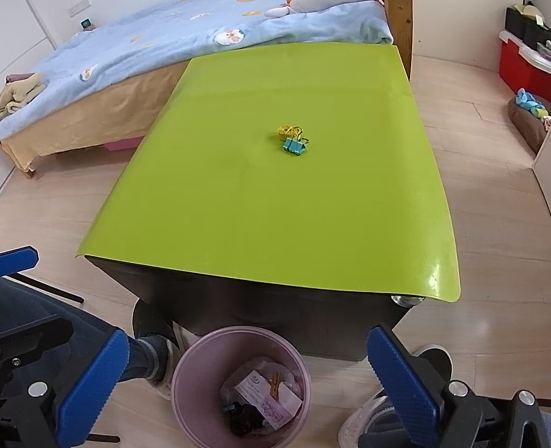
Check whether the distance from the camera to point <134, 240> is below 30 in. Yes
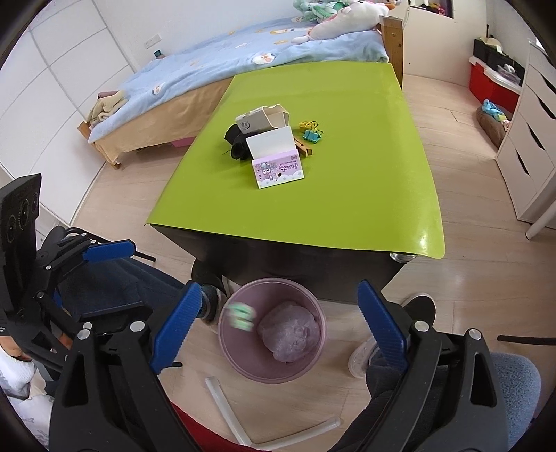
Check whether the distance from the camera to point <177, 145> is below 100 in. Yes
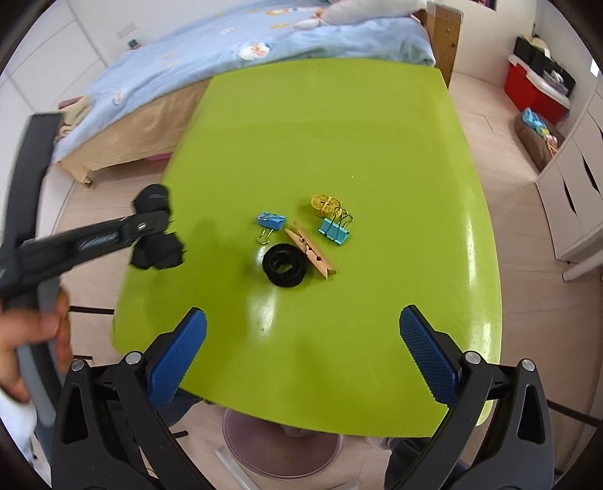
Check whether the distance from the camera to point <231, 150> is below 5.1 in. No
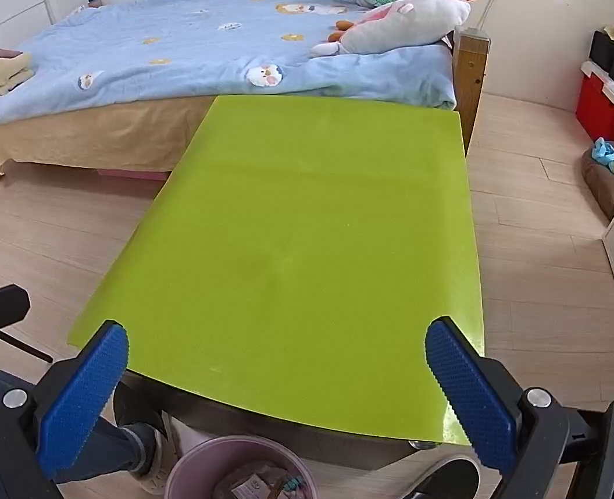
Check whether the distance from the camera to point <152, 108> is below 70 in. Yes
